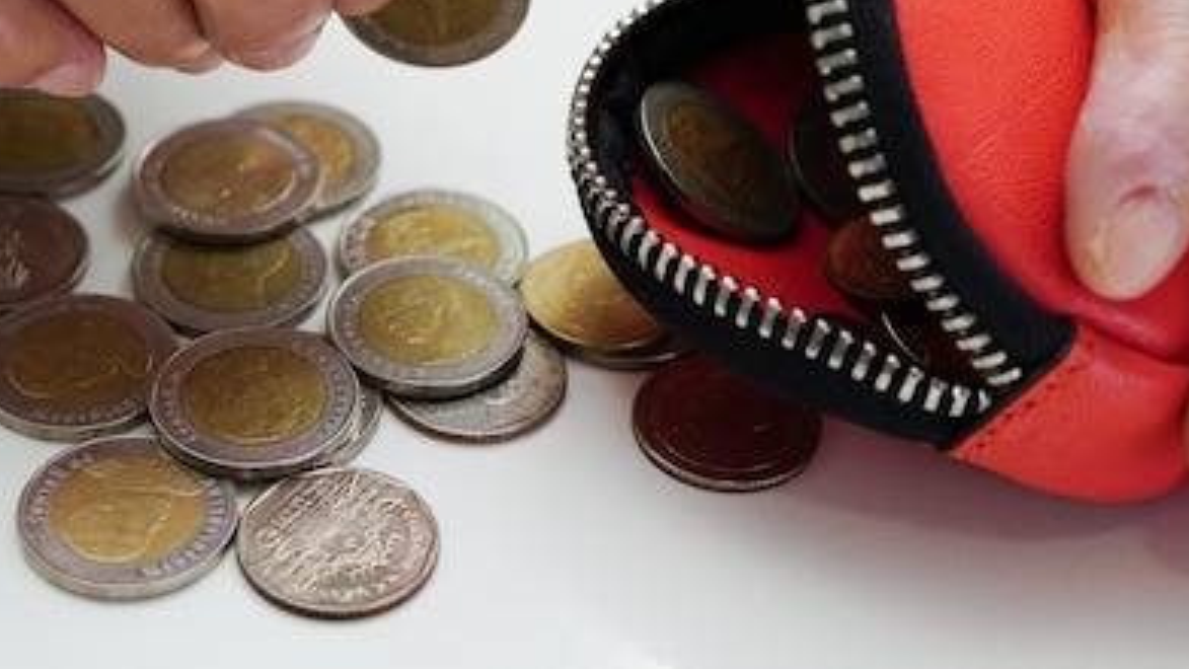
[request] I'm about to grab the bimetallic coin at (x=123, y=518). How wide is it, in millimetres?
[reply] ~26 millimetres
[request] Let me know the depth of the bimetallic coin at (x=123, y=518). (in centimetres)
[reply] ~37.8 centimetres
